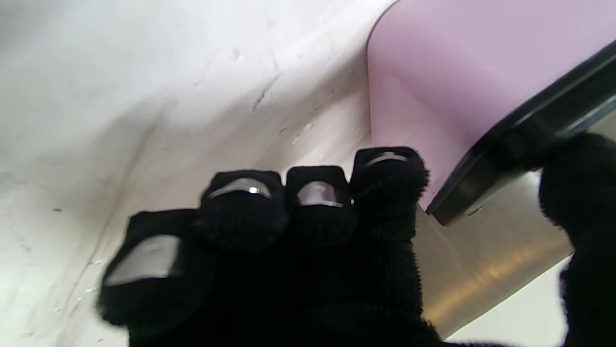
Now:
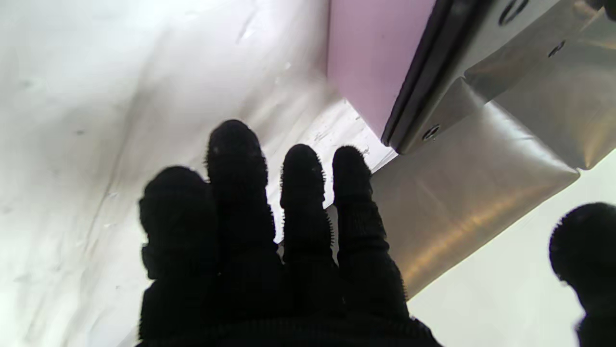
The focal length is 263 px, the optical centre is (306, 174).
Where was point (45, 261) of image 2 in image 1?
[16, 328]
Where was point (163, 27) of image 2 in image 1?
[165, 100]
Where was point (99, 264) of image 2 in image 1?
[79, 324]
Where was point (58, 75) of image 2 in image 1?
[30, 157]
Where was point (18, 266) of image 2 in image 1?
out of view
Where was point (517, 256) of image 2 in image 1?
[538, 317]
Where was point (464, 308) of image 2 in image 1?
out of view
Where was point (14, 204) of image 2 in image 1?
out of view
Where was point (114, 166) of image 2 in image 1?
[99, 237]
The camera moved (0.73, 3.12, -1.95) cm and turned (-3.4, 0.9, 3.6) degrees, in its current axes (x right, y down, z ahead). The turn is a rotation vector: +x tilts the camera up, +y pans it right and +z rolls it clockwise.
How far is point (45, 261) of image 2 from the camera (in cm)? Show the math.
Same point in image 1: (16, 328)
Lens distortion: too large to triangulate
Depth ≈ 16.0 cm
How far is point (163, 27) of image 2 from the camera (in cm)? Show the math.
Same point in image 1: (165, 100)
Lens distortion: small
With the camera's turn undone = (165, 100) rotated by (3.4, -0.9, -3.6) degrees = (152, 92)
Shift in y = 92 - 27 = 65 px
Pixels from centre = 92 - 174 = -82 px
Depth = (focal length * move down - pixels from centre * move ahead) / shift = (263 * 3.12 - (-82) * (-1.95)) / 65 = (820.56 - 159.9) / 65 = 660.66 / 65 = 10.2 cm
